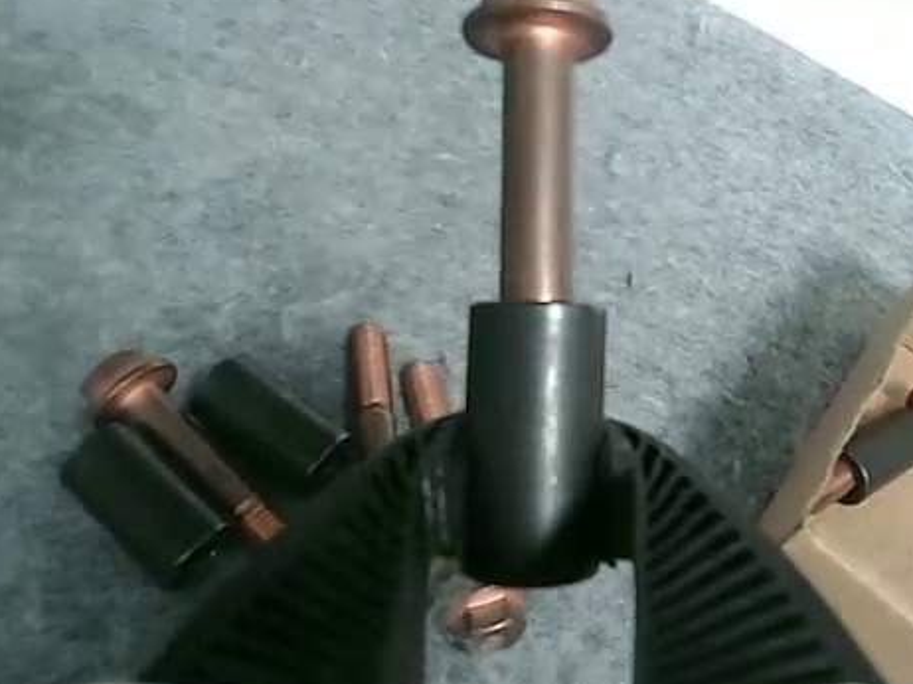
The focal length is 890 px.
### How long is the sleeve, as best you can tell?
A) 4 cm B) 2 cm
A

### If I'm looking through this camera, how far away is the sleeve?
A) 21 cm B) 38 cm C) 11 cm
C

